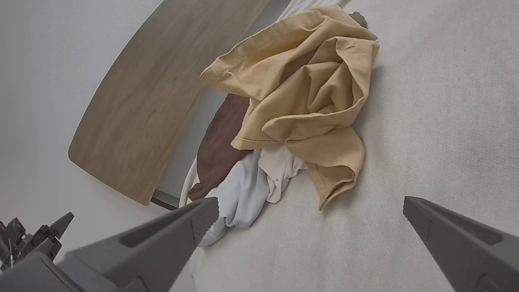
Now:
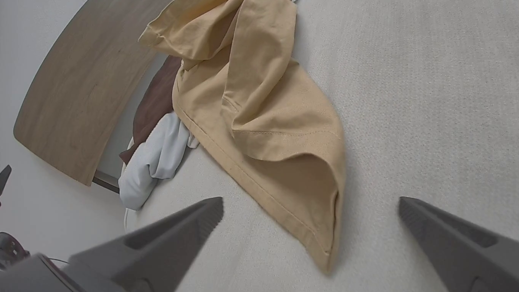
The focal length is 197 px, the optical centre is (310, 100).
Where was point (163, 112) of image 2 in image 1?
[234, 157]
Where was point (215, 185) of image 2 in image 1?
[310, 256]
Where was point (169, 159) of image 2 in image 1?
[246, 212]
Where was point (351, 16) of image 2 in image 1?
[456, 89]
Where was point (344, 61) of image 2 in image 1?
[457, 152]
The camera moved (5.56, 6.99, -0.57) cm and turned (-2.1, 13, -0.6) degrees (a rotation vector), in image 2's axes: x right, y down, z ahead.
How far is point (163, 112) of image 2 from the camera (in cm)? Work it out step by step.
Match in image 1: (234, 157)
Lens distortion: too large to triangulate
Depth by eye: about 31.0 cm
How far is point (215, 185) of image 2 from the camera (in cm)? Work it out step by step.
Match in image 1: (310, 256)
Lens distortion: too large to triangulate
Depth by eye: about 18.1 cm
